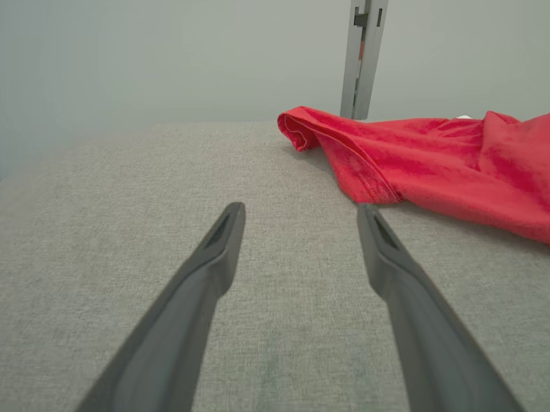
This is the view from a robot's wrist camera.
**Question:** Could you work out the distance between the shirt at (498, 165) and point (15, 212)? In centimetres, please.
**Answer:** About 46.4 cm

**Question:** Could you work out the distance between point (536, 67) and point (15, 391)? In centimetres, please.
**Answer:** About 105.4 cm

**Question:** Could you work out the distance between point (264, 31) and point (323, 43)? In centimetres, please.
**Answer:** About 13.4 cm

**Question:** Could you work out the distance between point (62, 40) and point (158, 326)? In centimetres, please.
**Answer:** About 78.1 cm

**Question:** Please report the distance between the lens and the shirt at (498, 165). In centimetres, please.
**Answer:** About 24.9 cm

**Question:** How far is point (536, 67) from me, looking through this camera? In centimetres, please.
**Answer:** About 63.9 cm

